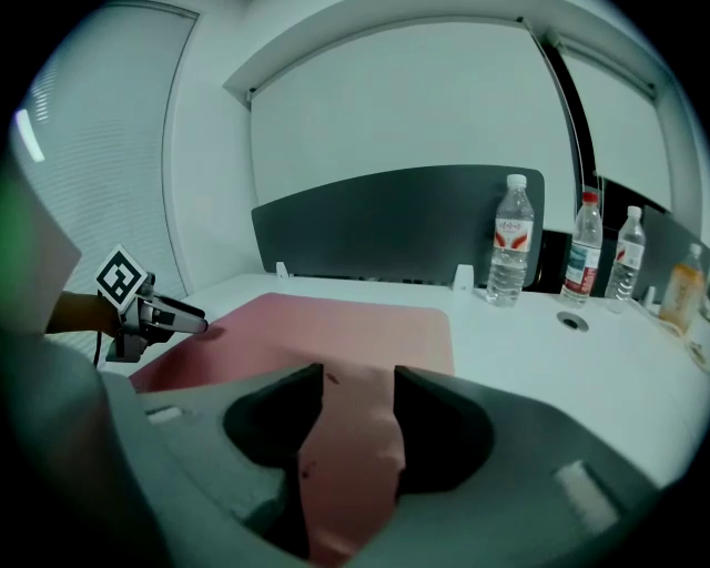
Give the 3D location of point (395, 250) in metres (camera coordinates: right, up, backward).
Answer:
(0.089, 0.074, -0.366)

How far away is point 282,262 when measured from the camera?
539 millimetres

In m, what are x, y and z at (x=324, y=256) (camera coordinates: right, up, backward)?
(-0.087, 0.073, -0.458)

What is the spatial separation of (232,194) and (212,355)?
2.571 ft

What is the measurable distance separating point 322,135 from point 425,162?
0.39 metres

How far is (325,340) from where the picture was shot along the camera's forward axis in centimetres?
23.7

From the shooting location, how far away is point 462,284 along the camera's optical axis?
32.2 cm

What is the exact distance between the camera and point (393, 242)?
1.184ft

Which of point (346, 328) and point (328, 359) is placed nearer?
point (328, 359)

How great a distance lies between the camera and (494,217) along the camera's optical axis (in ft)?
0.83

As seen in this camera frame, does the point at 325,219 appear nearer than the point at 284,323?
No

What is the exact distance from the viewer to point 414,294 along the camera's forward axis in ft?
1.14

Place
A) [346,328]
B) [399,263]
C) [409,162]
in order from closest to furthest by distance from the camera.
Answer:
[346,328] < [399,263] < [409,162]

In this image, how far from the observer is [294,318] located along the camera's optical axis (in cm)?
30.0

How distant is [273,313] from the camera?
326 mm

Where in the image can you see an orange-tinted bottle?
(679, 287)

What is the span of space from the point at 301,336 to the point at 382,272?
0.792 ft

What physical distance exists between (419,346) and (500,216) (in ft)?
0.81
